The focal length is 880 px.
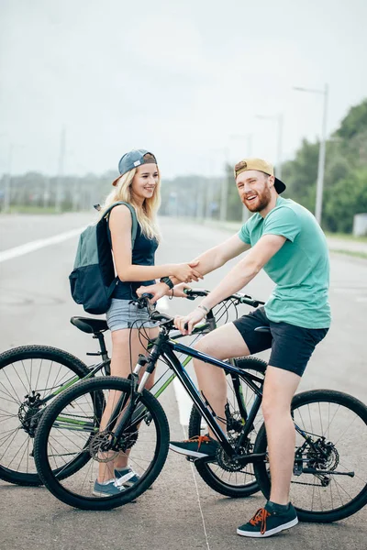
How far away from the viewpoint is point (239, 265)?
430cm

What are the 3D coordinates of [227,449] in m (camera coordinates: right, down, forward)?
(0.22, 0.88, 4.45)

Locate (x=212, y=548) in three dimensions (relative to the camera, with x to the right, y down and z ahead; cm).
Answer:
(13, 122, 395)

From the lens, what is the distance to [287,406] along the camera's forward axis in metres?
4.21

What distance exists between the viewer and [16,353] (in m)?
4.72

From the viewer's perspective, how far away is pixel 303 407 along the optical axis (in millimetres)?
4453

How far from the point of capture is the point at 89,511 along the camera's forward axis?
439 cm

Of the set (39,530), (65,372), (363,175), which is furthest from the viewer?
(363,175)

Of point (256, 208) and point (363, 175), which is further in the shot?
point (363, 175)

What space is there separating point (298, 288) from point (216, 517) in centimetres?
121

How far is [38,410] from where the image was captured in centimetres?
469

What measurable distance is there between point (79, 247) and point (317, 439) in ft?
5.28

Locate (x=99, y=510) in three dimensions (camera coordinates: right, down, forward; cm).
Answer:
(-42, 118, 441)

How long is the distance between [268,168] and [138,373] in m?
1.22

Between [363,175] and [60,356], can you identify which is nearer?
[60,356]

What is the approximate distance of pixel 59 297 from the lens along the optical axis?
45.9ft

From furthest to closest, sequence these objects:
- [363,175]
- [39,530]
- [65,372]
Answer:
[363,175] → [65,372] → [39,530]

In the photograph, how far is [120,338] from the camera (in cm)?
468

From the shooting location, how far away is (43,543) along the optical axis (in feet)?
12.8

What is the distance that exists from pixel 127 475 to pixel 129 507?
0.18 meters

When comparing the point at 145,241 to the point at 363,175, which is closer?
the point at 145,241

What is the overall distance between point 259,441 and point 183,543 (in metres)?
0.66

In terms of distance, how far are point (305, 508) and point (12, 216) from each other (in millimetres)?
69970
